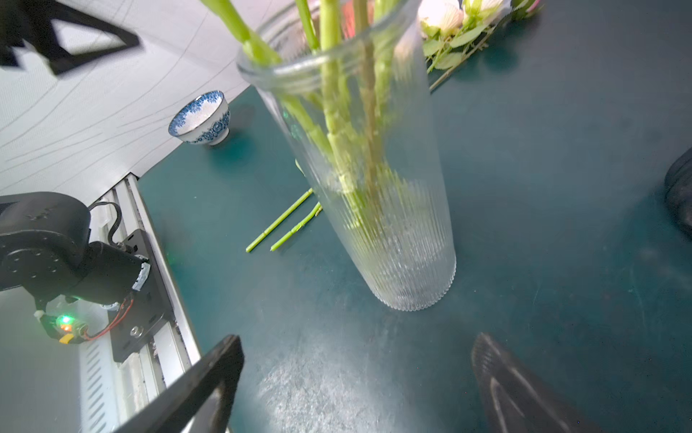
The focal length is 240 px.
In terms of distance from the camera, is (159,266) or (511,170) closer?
(511,170)

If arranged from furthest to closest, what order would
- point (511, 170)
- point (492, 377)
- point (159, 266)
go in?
1. point (159, 266)
2. point (511, 170)
3. point (492, 377)

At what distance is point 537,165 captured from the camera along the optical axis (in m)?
0.26

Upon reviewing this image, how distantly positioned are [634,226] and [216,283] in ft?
1.39

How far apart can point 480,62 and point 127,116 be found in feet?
2.24

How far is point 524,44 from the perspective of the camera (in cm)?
36.9

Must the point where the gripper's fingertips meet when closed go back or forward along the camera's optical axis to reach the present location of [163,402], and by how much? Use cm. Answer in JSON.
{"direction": "back", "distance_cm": 2.9}

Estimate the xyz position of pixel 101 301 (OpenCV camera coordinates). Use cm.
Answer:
(-31.0, 10.2, 29.8)

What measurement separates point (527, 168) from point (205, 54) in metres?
0.66

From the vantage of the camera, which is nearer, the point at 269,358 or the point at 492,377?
the point at 492,377

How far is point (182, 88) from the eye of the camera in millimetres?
545

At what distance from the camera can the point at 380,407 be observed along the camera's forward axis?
18.7cm

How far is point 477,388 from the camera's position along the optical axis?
17.6 centimetres

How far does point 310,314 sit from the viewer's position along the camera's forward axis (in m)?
0.24

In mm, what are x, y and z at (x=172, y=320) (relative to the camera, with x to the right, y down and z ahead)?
(-220, 122, 294)

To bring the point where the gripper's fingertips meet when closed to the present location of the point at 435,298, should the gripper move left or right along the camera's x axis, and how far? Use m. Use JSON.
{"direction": "right", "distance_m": 0.071}

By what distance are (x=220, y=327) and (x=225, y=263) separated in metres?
0.08

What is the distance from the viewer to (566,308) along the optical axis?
0.605ft

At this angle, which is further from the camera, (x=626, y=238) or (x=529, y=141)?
(x=529, y=141)

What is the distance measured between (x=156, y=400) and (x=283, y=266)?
0.22 metres

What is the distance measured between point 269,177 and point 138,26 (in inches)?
15.82

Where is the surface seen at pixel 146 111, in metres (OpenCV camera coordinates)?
(-0.445, -0.202, 0.520)

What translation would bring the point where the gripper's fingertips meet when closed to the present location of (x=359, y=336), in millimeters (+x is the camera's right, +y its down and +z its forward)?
(5, 54, 124)

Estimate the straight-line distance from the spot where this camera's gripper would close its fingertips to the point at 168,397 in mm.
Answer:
59

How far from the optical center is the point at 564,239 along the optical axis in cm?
21.0

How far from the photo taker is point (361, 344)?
21.5 centimetres

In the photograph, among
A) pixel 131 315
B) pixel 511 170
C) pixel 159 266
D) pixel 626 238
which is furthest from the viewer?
pixel 159 266
